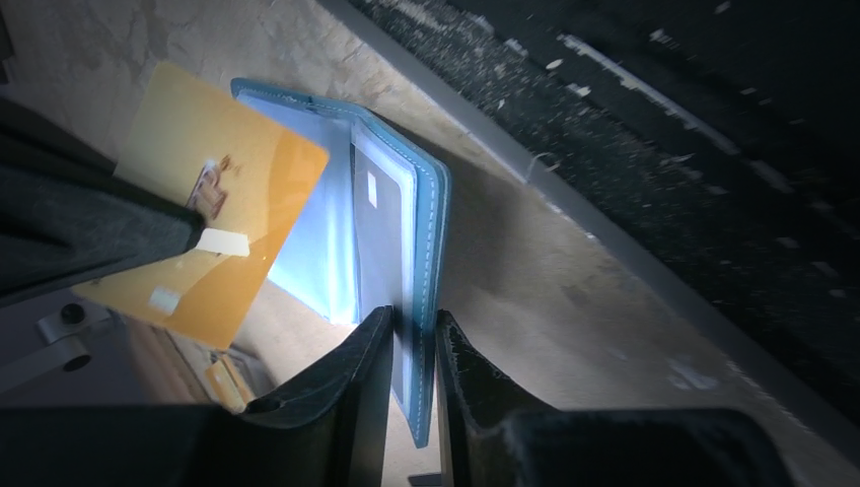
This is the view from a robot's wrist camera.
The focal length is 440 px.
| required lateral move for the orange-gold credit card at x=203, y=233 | Left |
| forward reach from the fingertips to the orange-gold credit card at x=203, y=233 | 0.6 in |
